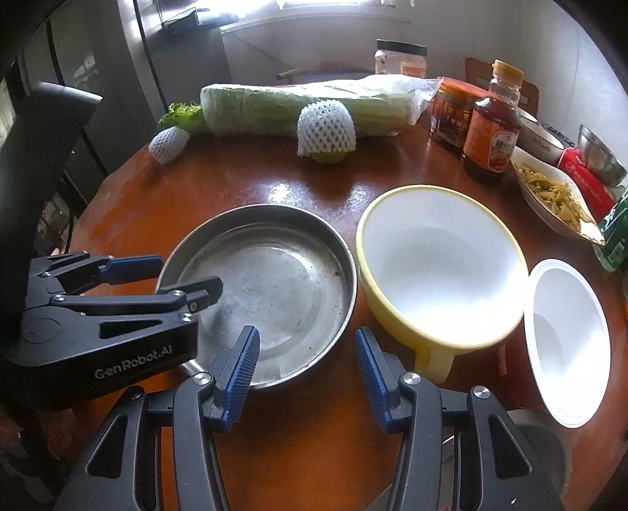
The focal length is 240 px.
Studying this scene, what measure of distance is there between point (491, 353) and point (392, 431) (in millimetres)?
113

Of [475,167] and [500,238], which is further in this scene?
[475,167]

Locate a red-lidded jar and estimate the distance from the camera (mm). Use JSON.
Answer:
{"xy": [451, 114], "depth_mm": 224}

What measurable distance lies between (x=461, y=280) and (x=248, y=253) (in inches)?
6.34

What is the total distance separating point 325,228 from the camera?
168 millimetres

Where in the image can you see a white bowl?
[565, 342]

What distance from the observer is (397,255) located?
0.161 meters

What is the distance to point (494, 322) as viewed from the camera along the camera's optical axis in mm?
103

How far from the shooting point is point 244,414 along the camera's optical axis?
0.399ft

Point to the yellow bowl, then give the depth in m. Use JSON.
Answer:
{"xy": [440, 267], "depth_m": 0.159}

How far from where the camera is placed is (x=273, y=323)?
0.500 ft

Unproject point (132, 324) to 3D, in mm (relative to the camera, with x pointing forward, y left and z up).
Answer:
(71, 67, -21)

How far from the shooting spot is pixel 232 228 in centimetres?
18.9

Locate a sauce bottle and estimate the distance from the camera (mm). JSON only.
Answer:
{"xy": [495, 130], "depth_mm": 165}

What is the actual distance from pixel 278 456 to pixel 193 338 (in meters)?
0.085

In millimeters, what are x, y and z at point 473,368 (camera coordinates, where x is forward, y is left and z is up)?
(122, -106, -65)

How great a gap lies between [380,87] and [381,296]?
0.843 ft

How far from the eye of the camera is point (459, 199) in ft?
0.466

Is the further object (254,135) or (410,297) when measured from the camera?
(254,135)

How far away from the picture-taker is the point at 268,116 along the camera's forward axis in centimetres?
25.4

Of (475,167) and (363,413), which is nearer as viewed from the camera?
(363,413)
